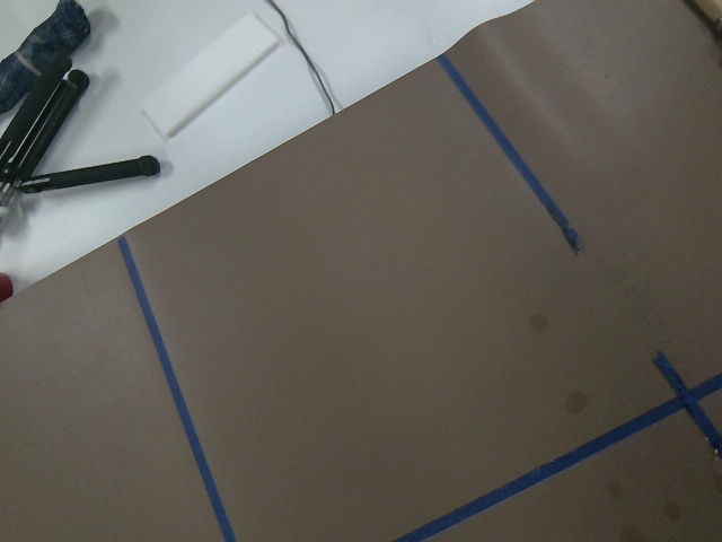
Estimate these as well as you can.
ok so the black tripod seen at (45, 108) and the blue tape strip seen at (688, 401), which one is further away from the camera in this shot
black tripod
